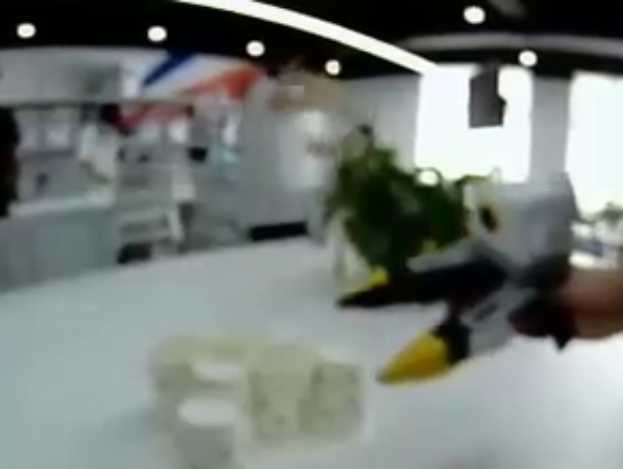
Question: Estimate the camera's range to the surface at (165, 84).
Answer: 5336 mm

Question: Does the surface at (536, 135) appear deeper in the image than the surface at (307, 362)?
Answer: yes

Question: Estimate the camera's range to the surface at (260, 69).
Answer: 6353 mm

Question: Does the camera see the surface at (264, 358) at a greater distance than the surface at (362, 200)?
Answer: no

